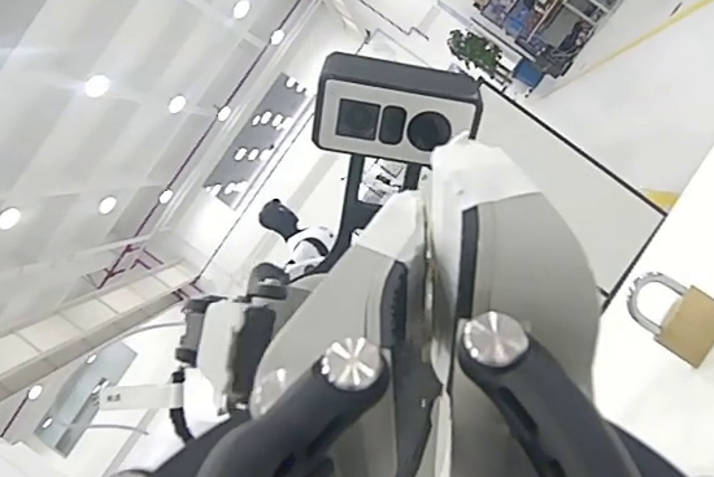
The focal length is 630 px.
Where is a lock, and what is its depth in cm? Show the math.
Position in the image: (691, 326)
Edges: (656, 341), (691, 286)
Span in the image = √((691 − 656)² + (341 − 286)²) = 65 px
Real span ≈ 4.2 cm
Depth = focal length × real span ÷ span in the image = 630 × 4.2 ÷ 65 = 40.7 cm
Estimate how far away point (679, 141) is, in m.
2.79
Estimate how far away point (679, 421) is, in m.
0.38
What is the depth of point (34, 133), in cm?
445.9
